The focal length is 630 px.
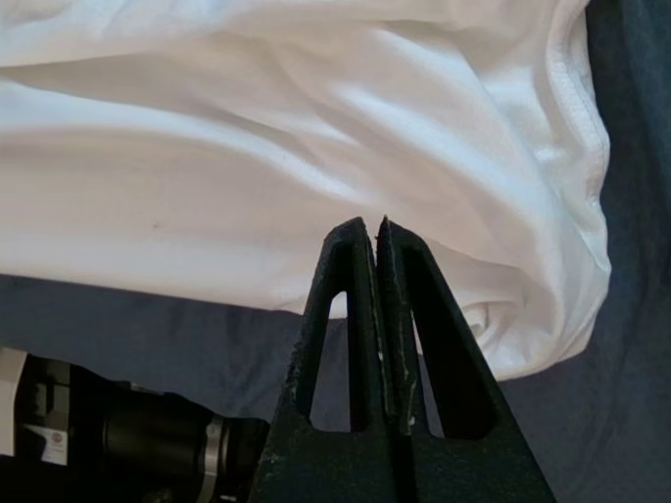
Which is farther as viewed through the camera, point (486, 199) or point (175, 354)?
point (175, 354)

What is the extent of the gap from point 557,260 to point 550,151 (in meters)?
0.050

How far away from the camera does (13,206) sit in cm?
32.2

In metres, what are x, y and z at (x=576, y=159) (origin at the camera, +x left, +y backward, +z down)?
(-0.102, -0.275, -0.039)

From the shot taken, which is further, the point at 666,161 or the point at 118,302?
the point at 118,302

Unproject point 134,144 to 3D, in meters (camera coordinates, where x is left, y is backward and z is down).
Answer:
(0.096, -0.302, -0.051)

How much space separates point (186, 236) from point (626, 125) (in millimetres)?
210

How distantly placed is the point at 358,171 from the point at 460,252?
0.191 feet

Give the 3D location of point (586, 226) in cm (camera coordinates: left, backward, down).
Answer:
(-10.8, -28.0, -1.1)

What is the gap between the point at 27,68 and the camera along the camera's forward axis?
0.303m

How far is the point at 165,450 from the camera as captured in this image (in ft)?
2.539

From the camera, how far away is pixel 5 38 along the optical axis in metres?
0.294

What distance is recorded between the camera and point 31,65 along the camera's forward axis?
29.7 centimetres

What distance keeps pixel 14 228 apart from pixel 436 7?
0.767ft

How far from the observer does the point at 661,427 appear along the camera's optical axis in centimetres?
33.1

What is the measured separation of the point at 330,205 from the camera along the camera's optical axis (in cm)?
29.2

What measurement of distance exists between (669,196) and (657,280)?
4.5cm

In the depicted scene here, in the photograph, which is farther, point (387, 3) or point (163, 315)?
point (163, 315)

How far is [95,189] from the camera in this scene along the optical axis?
31.5cm

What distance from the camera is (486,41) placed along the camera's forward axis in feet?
0.894
